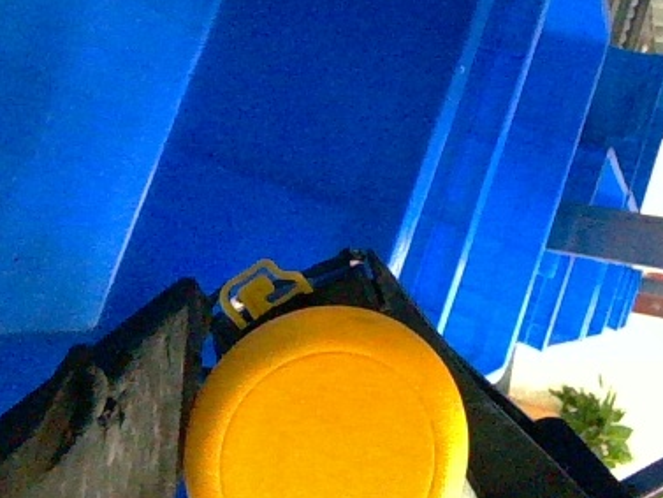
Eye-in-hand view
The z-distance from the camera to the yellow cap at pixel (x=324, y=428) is 10 cm.
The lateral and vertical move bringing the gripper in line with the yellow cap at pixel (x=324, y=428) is 2 cm to the left and 1 cm down.
